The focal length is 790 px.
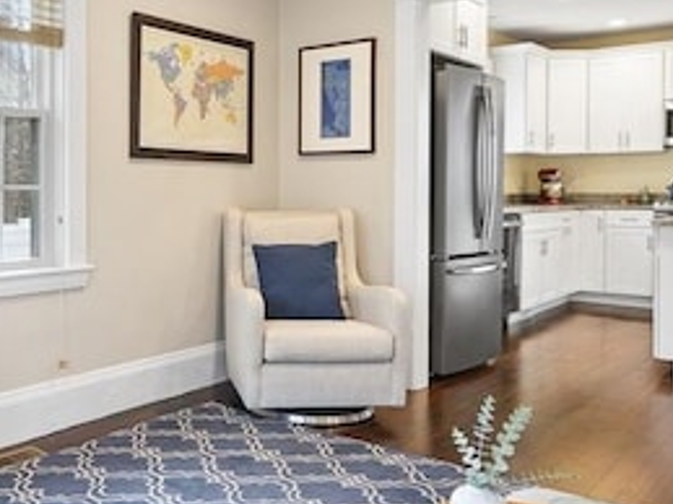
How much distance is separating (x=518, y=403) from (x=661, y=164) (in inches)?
177

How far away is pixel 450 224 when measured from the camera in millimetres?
4844

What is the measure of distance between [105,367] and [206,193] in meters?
1.11

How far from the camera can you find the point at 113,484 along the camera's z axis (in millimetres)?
2872

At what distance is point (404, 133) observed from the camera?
4.47 metres

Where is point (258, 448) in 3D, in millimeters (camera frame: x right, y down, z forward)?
(-346, 810, 3392)

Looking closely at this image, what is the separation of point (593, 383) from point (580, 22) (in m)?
3.77

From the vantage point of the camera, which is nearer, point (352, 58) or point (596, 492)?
point (596, 492)

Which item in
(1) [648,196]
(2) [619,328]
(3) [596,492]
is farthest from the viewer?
(1) [648,196]

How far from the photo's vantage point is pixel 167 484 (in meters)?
2.92

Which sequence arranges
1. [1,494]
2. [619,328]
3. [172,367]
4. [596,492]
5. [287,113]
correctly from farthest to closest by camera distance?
[619,328], [287,113], [172,367], [596,492], [1,494]

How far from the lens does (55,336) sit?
3.40m

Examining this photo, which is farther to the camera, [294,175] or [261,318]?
[294,175]

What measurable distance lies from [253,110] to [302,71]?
0.40 m

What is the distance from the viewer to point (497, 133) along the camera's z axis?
5.40m

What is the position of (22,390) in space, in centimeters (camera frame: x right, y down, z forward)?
(-135, 60, 326)

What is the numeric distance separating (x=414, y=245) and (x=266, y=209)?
897 millimetres

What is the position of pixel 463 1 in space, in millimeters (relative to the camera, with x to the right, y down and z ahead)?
(750, -1556, 5039)

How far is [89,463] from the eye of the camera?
3050mm

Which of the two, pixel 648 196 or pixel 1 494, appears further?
pixel 648 196

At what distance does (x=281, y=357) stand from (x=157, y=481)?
923 millimetres

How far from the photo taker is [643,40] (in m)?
8.04

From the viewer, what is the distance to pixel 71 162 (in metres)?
3.39
